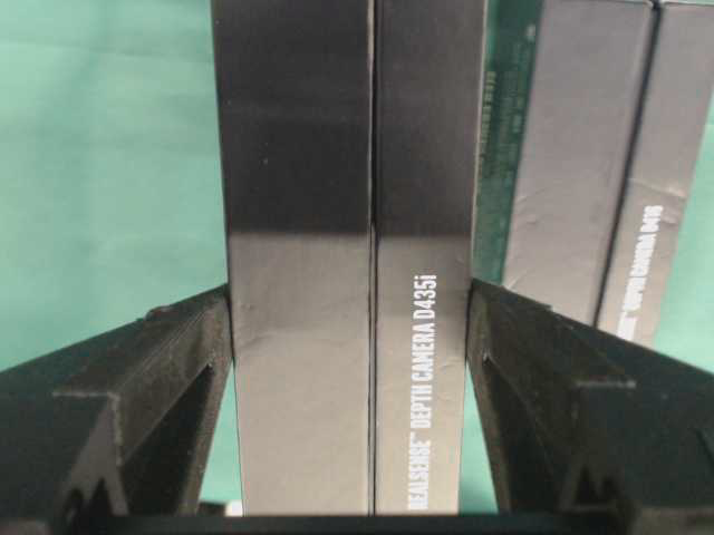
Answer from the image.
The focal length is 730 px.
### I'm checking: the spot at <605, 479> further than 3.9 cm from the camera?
yes

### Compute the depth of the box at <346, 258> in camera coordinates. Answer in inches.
about 5.0 in

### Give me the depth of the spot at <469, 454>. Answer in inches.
about 14.8 in

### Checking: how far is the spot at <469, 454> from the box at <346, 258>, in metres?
about 0.275 m

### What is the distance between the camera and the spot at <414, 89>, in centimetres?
about 11.6 cm

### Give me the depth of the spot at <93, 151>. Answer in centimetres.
about 32.1 cm

